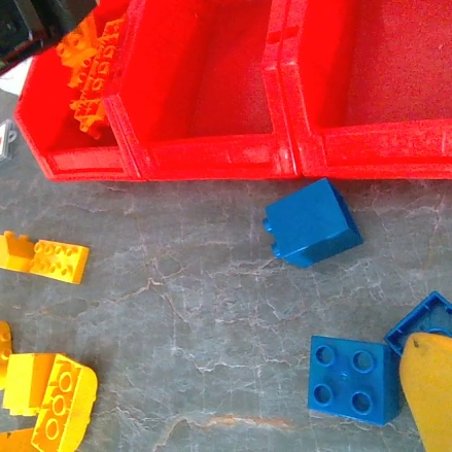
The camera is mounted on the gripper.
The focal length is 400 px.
1. Relative to the blue block @ column 353, row 374, is a rightward gripper move in the camera view a move toward or away from it?
Toward.
2. If the robot must leave behind whichever item appears nearer the bottom of the photo, which of the blue lego @ column 310, row 222 or the blue block @ column 353, row 374 does it take?
The blue lego.
3. If this photo were rotated 360 degrees, which side would the blue block @ column 353, row 374 be on, left or right?
Right.
